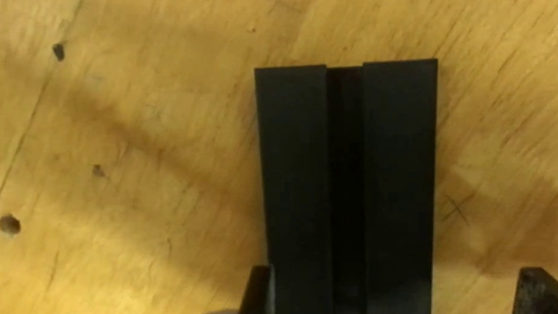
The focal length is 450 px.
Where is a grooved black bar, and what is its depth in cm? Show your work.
Pixel: (400, 83)
Opposite edges: (365, 222), (433, 222)
Apparent size = 433 − 365 = 68 px
True size ≈ 2.5 cm
Depth = focal length × true size / apparent size = 450 × 2.5 / 68 = 16.5 cm
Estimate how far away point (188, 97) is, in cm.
17.7
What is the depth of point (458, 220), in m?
0.183
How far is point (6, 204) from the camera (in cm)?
19.4
